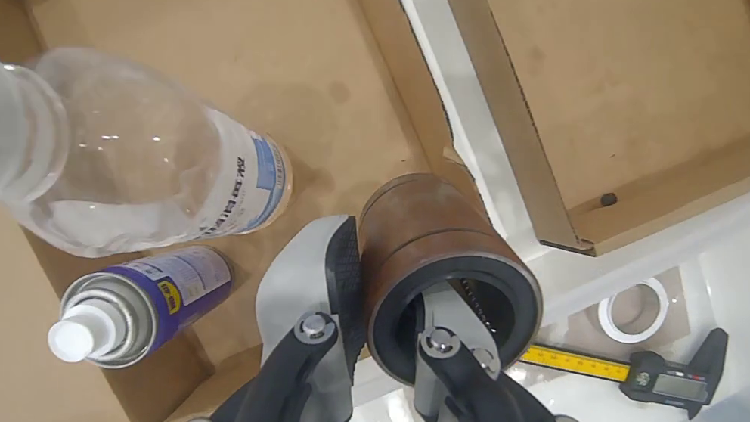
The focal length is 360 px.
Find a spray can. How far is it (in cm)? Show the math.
Pixel: (144, 301)
Endpoints: (125, 263), (155, 351)
Size in the image = sqrt((155 - 125)^2 + (351 - 263)^2) = 93 px
Physical size: about 4.2 cm
Depth = focal length * physical size / size in the image = 360 * 4.2 / 93 = 16.3 cm
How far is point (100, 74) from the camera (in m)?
0.093
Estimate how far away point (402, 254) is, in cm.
11.3
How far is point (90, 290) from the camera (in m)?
0.147
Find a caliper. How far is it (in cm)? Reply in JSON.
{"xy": [658, 373], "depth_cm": 24.5}
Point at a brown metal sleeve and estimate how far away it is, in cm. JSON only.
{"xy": [444, 256], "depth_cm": 10.5}
